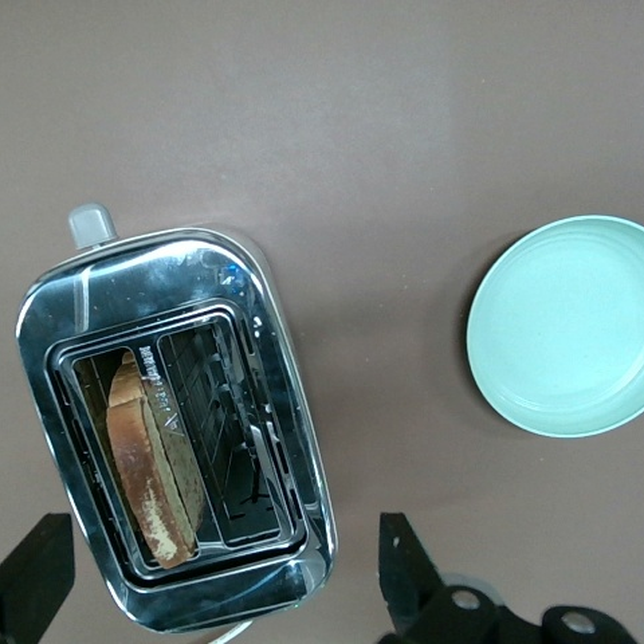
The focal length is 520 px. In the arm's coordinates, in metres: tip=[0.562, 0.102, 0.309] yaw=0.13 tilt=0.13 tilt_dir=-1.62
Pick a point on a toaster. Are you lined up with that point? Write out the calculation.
Toaster: pixel (270, 404)
Spot straight below the gripper: (248, 384)
Gap right in the picture ≈ 0.012 m
Gap up in the picture ≈ -0.013 m
Picture right, in the arm's axes = (cos(yaw), sin(yaw)) = (cos(0.13), sin(0.13)) = (0.992, 0.130)
Picture up, in the arm's axes = (-sin(yaw), cos(yaw)) = (-0.130, 0.992)
Move = gap right × picture right + gap up × picture up = 0.012 × (0.992, 0.130) + (-0.013) × (-0.130, 0.992) = (0.014, -0.011) m
Target = tip + move = (0.562, 0.102) + (0.014, -0.011) = (0.576, 0.091) m
Distance to move = √(0.014² + (-0.011)²) = 0.018 m
Lined up (within 0.02 m)? 0.018 < 0.02, so yes
